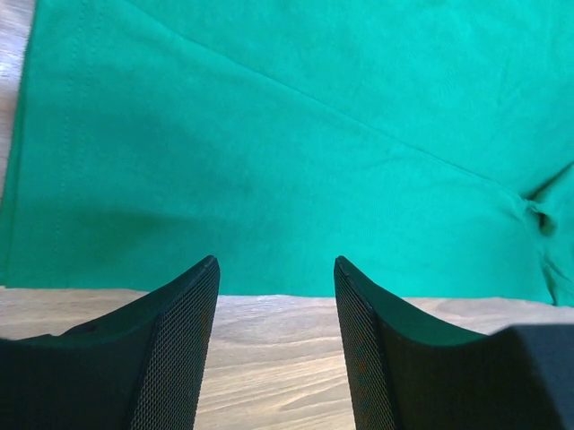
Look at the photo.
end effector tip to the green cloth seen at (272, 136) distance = 76 millimeters
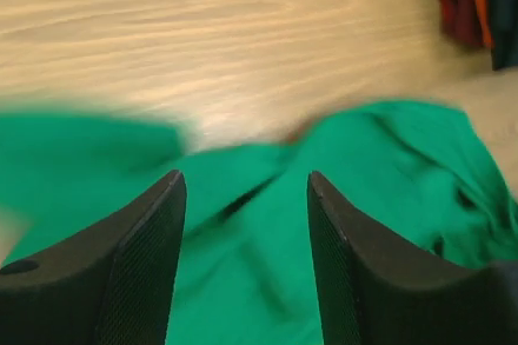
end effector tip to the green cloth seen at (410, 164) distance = 286 millimeters
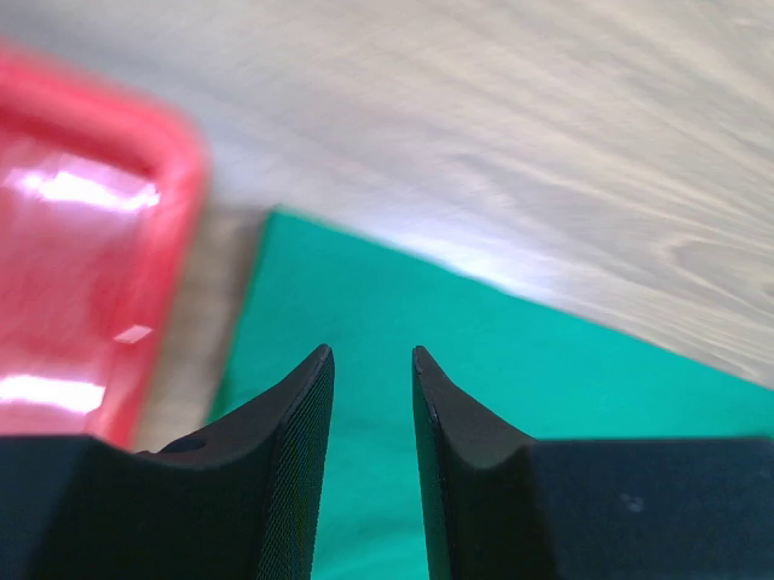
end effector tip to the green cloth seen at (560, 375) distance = 211 millimeters
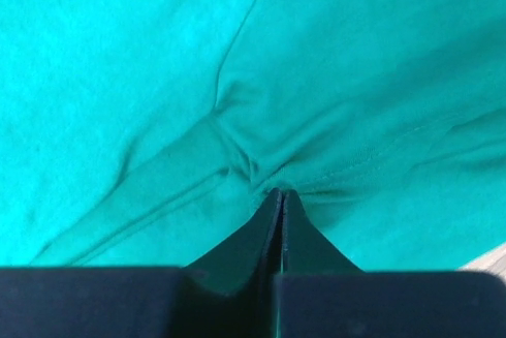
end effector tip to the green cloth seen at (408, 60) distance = 70 millimeters
